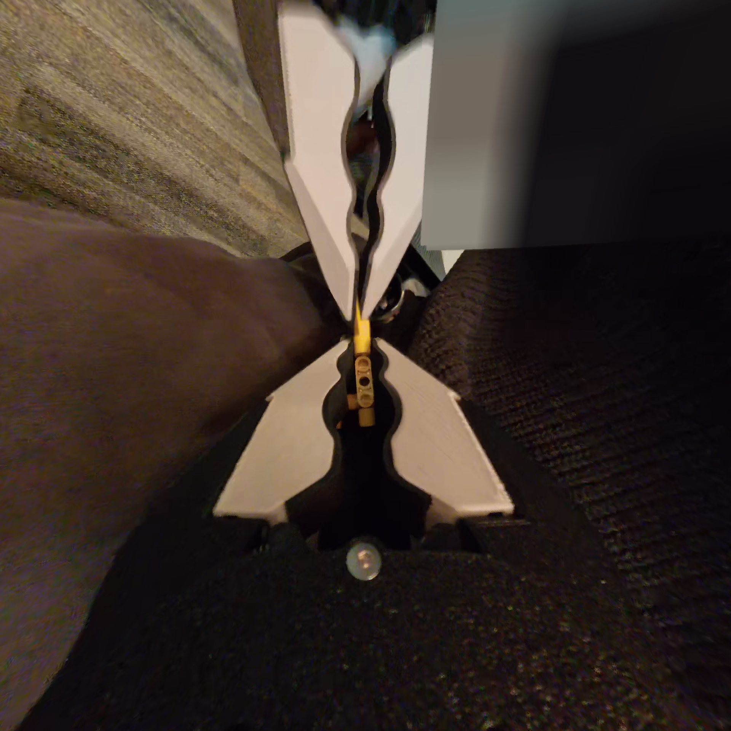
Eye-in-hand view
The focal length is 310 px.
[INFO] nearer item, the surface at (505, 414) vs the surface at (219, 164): the surface at (505, 414)
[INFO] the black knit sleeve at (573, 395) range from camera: 5.6 inches
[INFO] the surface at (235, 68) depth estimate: 55.0 inches
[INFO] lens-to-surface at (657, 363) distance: 5.0 inches
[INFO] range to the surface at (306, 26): 4.1 inches
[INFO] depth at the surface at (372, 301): 5.5 inches
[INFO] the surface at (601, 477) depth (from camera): 4.6 inches
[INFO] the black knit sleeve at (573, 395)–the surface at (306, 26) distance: 7.0 inches
